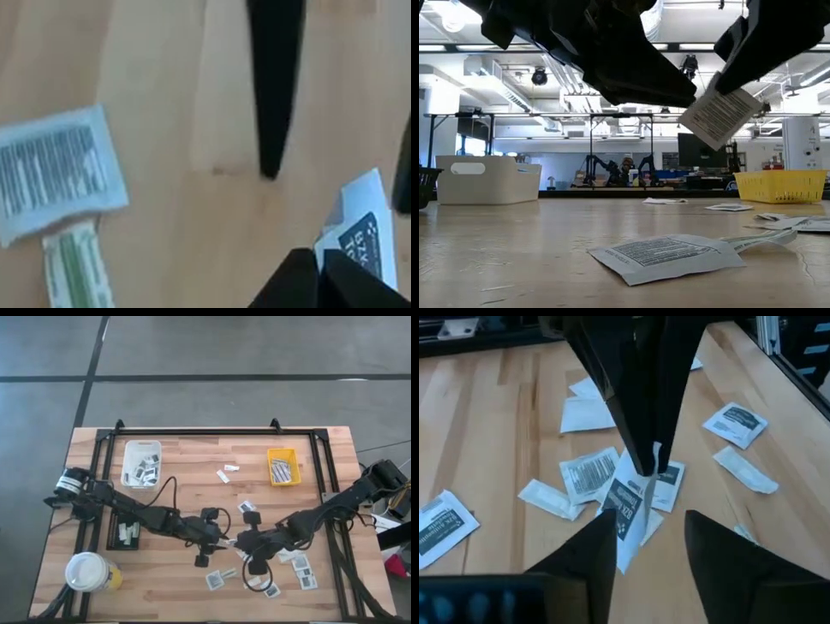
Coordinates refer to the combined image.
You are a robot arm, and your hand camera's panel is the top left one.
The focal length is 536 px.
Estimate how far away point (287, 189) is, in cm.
23.5
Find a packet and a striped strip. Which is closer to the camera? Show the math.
Packet: pixel (362, 210), depth ≈ 12.8 cm
Striped strip: pixel (84, 289), depth ≈ 21.1 cm
Compare the depths: 12.8 < 21.1
Closer: packet
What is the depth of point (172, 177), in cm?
23.3
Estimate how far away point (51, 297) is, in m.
0.209
